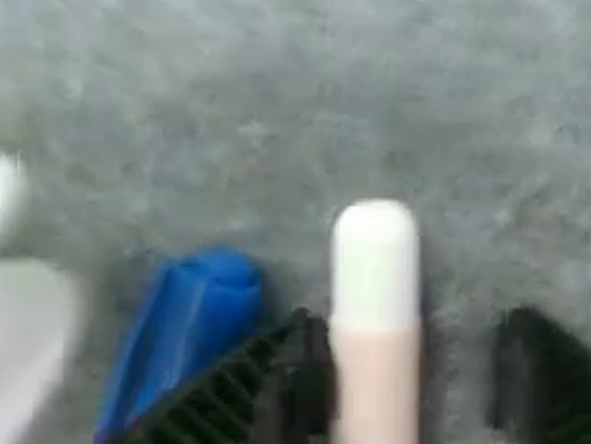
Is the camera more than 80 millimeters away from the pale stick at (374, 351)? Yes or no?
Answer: Yes.
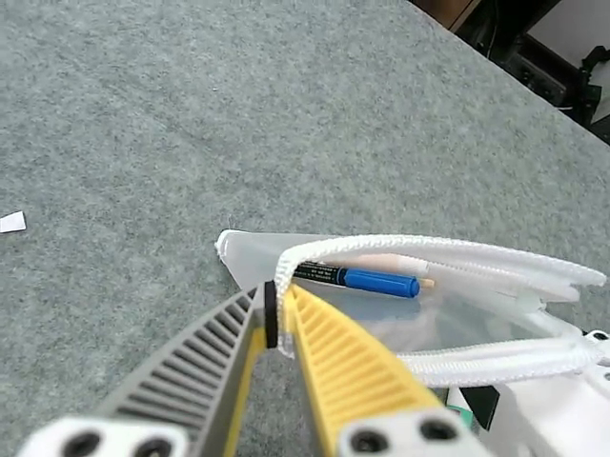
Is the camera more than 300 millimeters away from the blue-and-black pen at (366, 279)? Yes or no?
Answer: No.
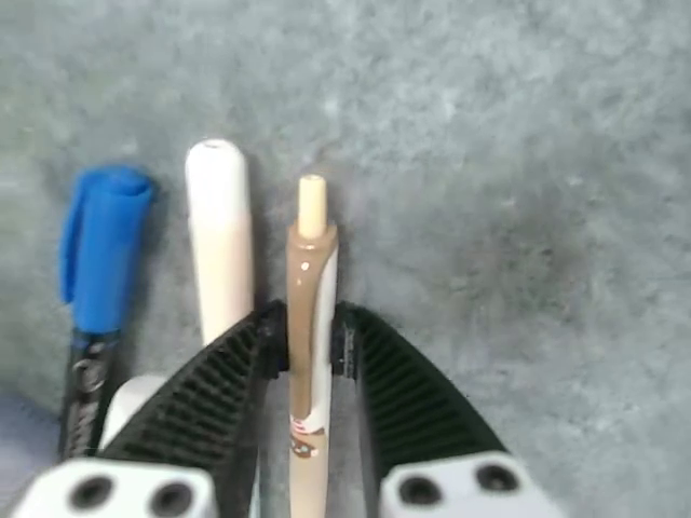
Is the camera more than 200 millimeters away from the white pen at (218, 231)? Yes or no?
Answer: No.
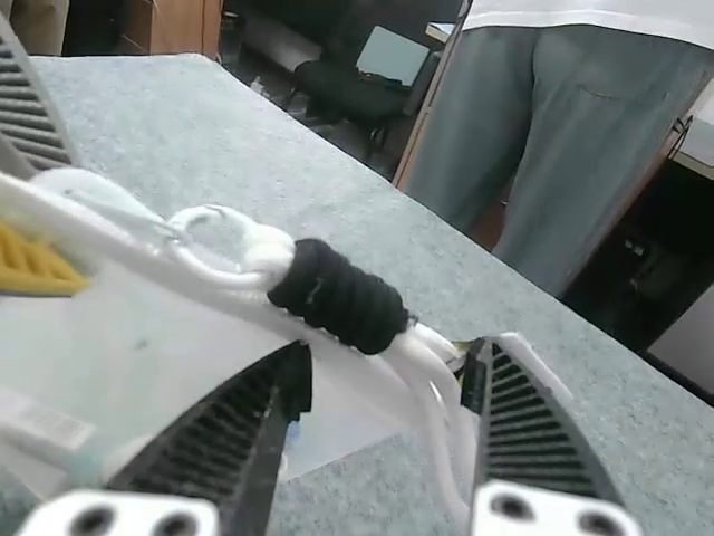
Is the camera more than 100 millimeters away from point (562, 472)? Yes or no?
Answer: No.
